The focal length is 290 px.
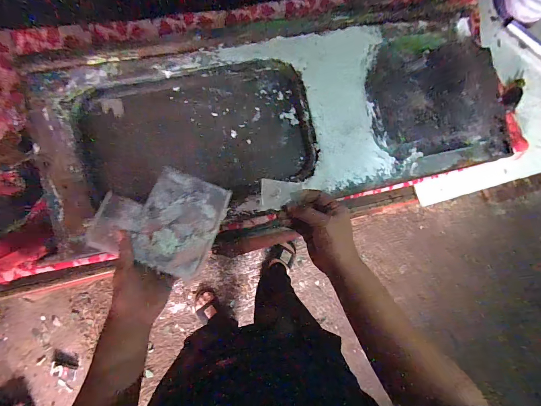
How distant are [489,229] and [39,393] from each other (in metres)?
2.167

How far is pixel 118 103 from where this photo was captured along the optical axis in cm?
56.3

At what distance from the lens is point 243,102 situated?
2.050ft

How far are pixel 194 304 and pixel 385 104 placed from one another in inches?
39.29

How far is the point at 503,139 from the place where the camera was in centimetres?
73.7

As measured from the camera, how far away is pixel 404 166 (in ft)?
2.205

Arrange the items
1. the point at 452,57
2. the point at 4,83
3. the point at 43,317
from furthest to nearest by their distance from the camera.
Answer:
the point at 43,317
the point at 452,57
the point at 4,83

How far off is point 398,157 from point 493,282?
45.32 inches

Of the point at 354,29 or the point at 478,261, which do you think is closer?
the point at 354,29

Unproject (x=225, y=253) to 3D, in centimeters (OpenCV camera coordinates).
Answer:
(-20.4, 22.4, 126.6)

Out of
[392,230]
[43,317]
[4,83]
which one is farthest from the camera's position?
[392,230]

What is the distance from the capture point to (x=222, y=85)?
610 mm

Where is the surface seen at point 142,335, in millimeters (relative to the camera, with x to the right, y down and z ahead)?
(-170, 175, 367)

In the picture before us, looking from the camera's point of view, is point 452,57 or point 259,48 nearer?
point 259,48

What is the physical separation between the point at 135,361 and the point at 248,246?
36.82 inches

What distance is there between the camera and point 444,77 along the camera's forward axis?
28.35 inches

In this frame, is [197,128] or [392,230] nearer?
[197,128]

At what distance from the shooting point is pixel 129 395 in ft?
1.104

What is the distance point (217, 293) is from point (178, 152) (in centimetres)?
81.3

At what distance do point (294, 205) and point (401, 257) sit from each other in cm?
121.1

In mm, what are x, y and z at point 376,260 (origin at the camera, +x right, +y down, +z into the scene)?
(484, 273, 1413)

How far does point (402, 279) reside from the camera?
1451 mm

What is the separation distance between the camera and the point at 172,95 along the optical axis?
58.8 cm
